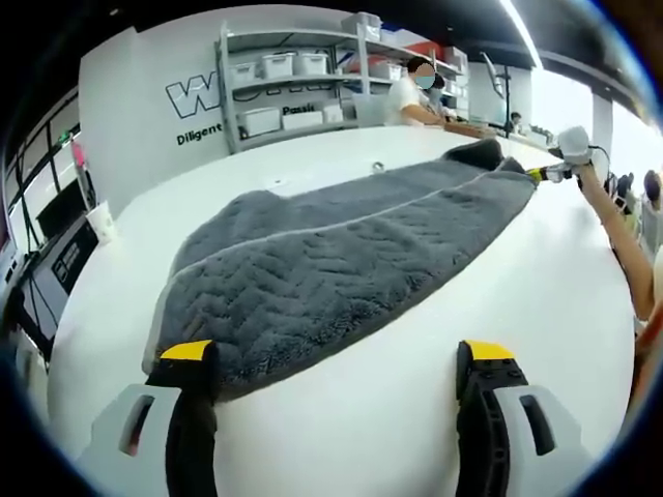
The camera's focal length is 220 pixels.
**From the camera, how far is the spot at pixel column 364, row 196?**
It's roughly 285 mm from the lens.

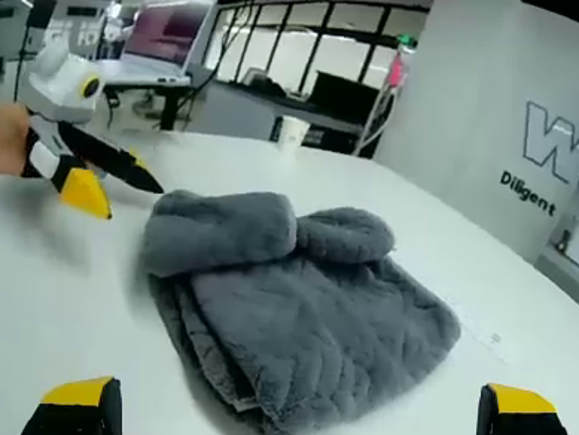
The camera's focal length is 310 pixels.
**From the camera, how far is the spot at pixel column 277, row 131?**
It's roughly 2182 mm from the lens.

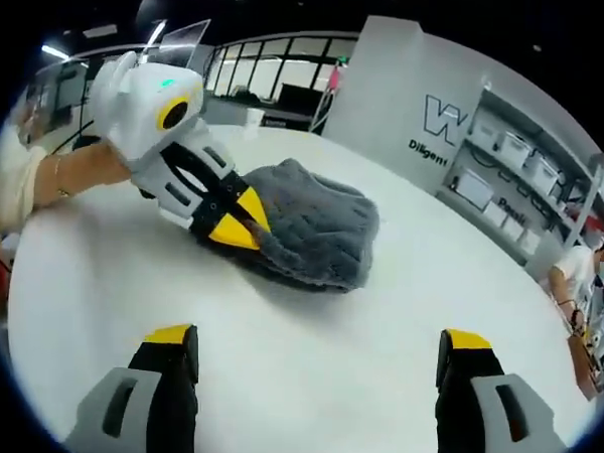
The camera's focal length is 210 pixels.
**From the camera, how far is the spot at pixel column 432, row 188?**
It's roughly 2146 mm from the lens.

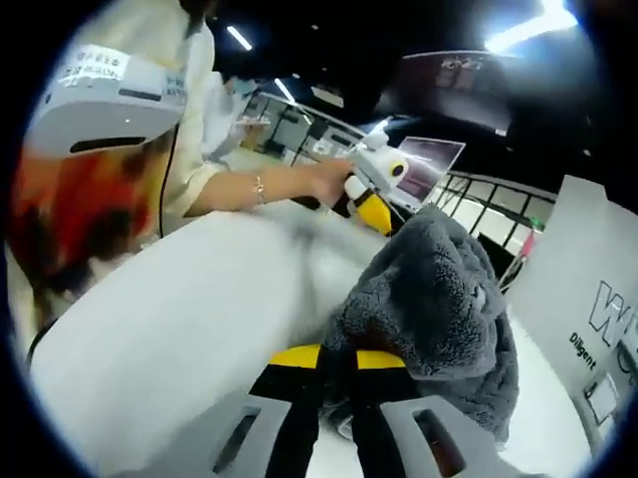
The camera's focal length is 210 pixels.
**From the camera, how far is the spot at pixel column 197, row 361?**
It's roughly 104 mm from the lens.

